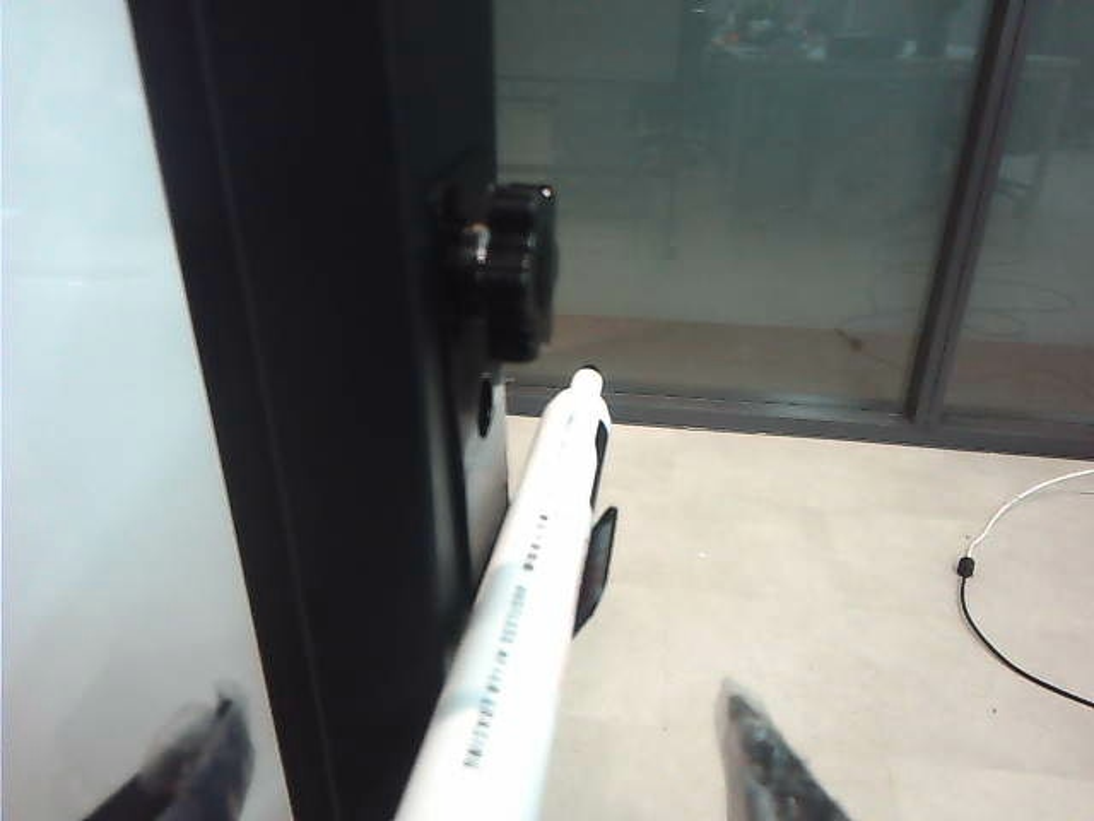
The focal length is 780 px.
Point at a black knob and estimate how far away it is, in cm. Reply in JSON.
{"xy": [506, 260], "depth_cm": 9.1}
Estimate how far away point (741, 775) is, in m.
0.089
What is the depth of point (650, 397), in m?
1.831
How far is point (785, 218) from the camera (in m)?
1.617
